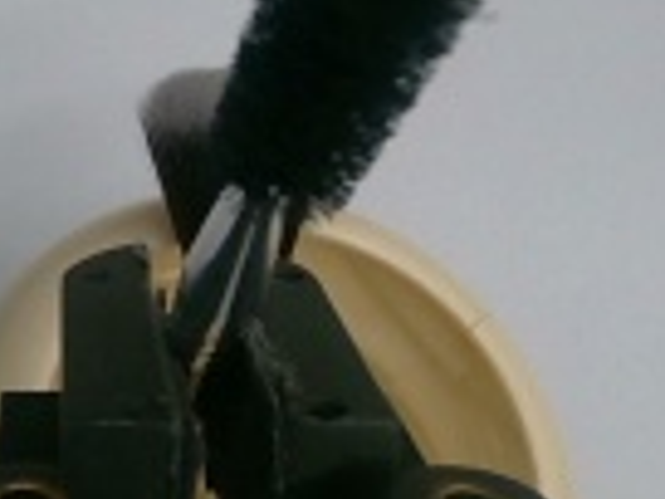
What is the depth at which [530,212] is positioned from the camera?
0.332 m

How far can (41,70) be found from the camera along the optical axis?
11.33 inches

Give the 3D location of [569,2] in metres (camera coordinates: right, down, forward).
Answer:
(0.075, -0.081, 0.377)

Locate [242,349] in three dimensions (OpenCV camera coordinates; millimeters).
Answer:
(-8, 9, 95)

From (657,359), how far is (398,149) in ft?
0.306

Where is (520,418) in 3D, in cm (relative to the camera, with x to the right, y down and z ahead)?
(2.8, 2.7, 17.7)

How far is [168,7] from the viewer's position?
314 millimetres

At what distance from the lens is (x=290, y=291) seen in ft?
0.372

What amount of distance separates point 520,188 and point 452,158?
0.073 feet

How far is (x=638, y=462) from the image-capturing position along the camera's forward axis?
1.015ft

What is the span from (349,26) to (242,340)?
31 millimetres

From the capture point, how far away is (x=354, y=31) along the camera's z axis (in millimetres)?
78

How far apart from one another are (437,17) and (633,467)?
25.2 cm

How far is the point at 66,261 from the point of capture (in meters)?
0.164

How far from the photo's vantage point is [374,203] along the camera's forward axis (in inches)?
12.30

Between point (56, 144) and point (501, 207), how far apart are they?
5.18 inches

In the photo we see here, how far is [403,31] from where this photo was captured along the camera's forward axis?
7.8cm
